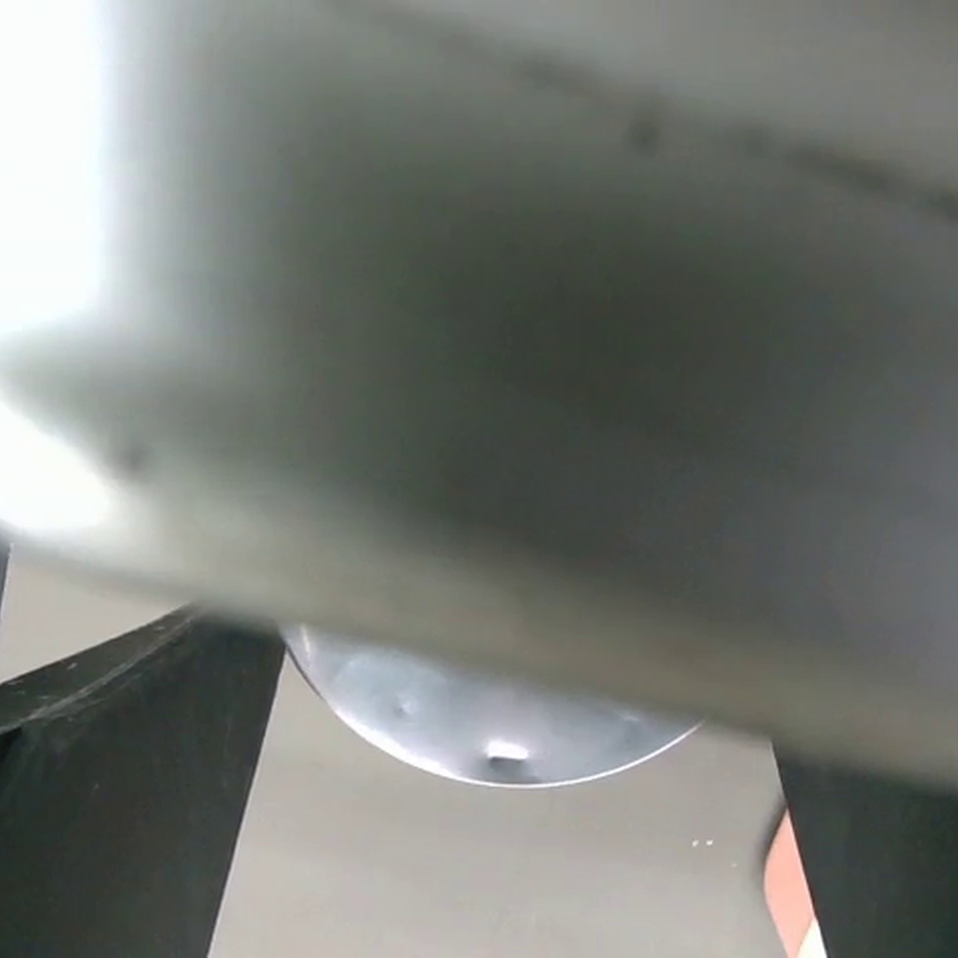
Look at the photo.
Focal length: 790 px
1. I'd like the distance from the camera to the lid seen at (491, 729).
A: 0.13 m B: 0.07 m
A
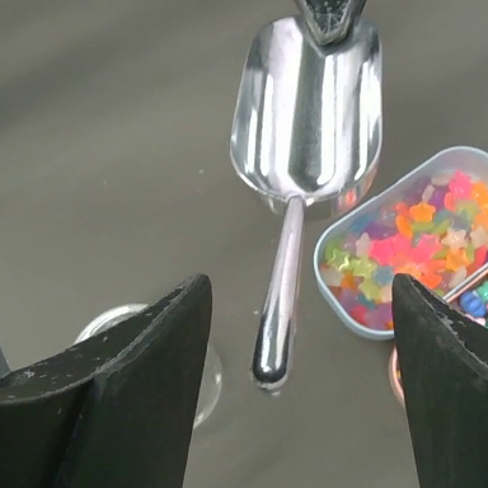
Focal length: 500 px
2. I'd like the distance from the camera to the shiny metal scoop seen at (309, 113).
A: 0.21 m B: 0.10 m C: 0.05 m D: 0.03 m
A
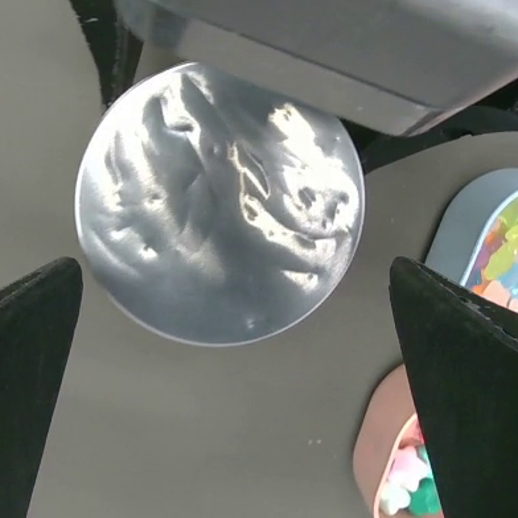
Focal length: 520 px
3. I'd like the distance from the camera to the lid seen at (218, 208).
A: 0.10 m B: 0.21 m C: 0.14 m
C
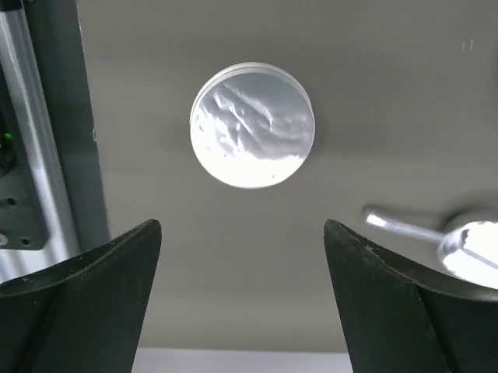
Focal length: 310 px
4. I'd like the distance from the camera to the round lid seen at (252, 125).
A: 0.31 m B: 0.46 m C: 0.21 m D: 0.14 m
C
